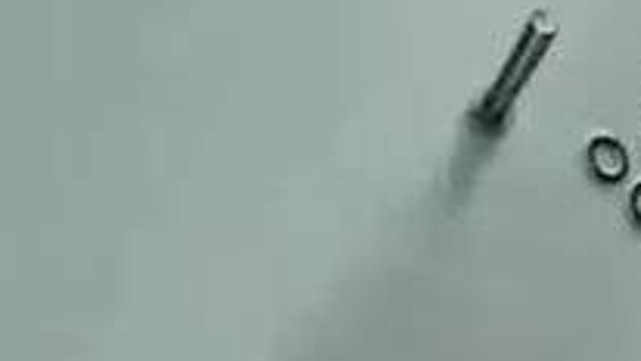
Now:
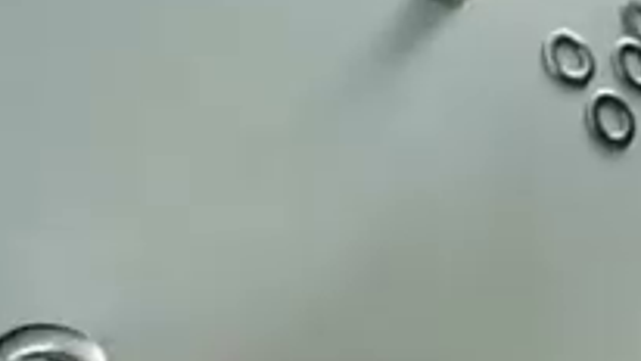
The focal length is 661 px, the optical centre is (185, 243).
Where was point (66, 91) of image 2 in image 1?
[179, 286]
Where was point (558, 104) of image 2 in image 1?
[600, 201]
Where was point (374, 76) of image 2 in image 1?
[441, 220]
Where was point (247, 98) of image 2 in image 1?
[337, 265]
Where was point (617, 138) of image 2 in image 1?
out of view
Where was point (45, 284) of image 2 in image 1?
out of view
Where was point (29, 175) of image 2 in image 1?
out of view
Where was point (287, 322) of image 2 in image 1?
out of view
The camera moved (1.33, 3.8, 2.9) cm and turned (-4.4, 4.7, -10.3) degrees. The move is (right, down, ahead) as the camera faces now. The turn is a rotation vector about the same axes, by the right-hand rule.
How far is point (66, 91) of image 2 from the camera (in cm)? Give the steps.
In image 1: (179, 286)
Lens distortion: small
Corrected for the turn = (179, 286) rotated by (4.4, -4.7, 10.3) degrees = (122, 229)
Parallax in y = 229 - 91 = 138 px
Pixels from centre = 229 - 243 = -14 px
Depth = (focal length · move down - pixels from centre · move ahead) / parallax = (661 · 3.8 - (-14) · 2.9) / 138 = (2511.8 - (-40.6)) / 138 = 2552.4 / 138 = 18.5 cm
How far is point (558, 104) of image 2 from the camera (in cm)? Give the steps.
In image 1: (600, 201)
Lens distortion: too large to triangulate
Depth ≈ 17.7 cm
